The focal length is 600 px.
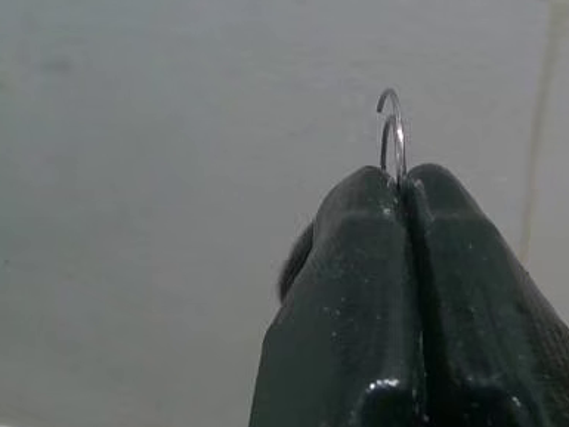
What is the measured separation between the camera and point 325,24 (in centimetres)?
52.5

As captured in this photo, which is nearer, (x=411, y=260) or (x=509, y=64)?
(x=411, y=260)

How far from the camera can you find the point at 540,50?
486 millimetres

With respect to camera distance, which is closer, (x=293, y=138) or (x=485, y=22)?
(x=485, y=22)

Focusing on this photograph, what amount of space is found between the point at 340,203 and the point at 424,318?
0.022 m

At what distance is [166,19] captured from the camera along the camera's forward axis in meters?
0.566

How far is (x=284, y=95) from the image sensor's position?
0.573m

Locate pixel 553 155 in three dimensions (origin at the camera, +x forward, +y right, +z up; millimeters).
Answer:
(530, 247, 53)

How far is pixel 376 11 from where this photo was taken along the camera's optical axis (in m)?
0.507

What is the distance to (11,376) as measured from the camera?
2.988 feet

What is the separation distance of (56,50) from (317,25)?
27.3cm

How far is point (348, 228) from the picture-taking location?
0.073 metres

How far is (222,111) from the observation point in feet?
1.971

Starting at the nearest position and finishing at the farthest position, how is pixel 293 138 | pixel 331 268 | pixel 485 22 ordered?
pixel 331 268, pixel 485 22, pixel 293 138

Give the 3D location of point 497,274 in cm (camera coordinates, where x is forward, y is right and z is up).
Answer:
(6.6, 2.4, -0.7)

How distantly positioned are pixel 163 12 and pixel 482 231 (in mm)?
544

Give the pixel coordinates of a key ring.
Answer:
(392,138)
